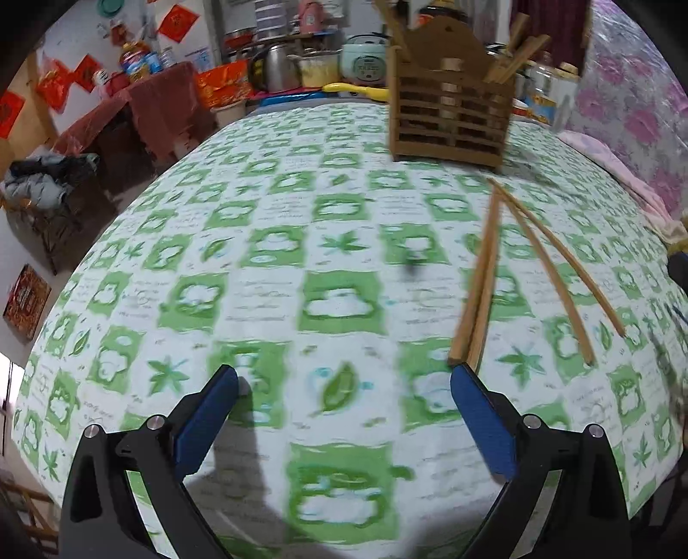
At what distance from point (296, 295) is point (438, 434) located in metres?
0.102

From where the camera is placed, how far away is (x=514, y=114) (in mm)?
514

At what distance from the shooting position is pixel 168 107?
1113 millimetres

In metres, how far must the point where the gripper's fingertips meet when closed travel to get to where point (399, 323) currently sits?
0.034

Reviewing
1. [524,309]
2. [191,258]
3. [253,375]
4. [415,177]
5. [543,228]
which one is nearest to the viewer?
[253,375]

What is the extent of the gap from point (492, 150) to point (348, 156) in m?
0.178

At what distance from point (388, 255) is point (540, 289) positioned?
0.112 m

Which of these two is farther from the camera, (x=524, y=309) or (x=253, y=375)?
(x=524, y=309)

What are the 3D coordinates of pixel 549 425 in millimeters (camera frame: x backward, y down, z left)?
(-89, 66, -101)

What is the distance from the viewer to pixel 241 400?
0.348 ft

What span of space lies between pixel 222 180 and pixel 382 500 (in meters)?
0.313

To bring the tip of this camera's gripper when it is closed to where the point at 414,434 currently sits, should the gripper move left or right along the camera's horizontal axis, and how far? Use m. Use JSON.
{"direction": "right", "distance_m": 0.029}

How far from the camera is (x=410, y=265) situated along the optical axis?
16.1cm

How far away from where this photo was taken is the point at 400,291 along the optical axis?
0.147m

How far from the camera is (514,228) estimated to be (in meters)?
0.191

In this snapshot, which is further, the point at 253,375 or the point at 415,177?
the point at 415,177

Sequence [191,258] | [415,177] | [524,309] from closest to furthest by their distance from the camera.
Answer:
[524,309]
[191,258]
[415,177]

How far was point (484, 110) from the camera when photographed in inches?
8.44

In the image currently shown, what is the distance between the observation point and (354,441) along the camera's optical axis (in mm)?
95

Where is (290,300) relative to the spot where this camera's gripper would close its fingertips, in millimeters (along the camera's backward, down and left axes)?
(-13, -30, 30)

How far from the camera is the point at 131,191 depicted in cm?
141.2

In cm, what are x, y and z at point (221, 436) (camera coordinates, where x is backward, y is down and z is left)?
(-9.4, 6.2, 5.4)

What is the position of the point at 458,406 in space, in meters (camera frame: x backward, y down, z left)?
(-0.099, 0.048, -0.048)

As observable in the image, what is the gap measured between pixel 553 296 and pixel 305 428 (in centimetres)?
17.6

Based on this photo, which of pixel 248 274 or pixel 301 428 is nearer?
pixel 301 428

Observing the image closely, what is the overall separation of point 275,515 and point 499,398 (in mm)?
96

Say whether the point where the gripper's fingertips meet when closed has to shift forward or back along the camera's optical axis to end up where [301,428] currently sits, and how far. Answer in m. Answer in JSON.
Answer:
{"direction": "back", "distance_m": 0.032}
